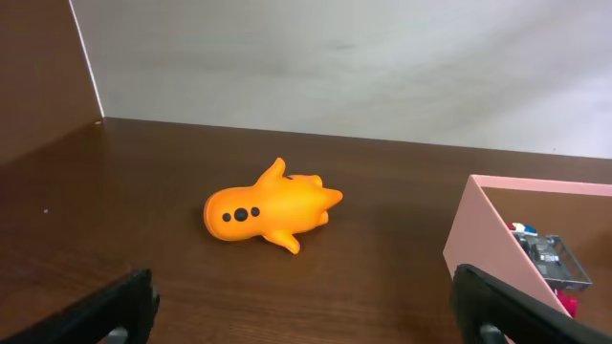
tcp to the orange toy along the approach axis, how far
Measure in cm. 20.2 centimeters
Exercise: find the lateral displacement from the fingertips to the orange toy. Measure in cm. left by 3.3 centimeters
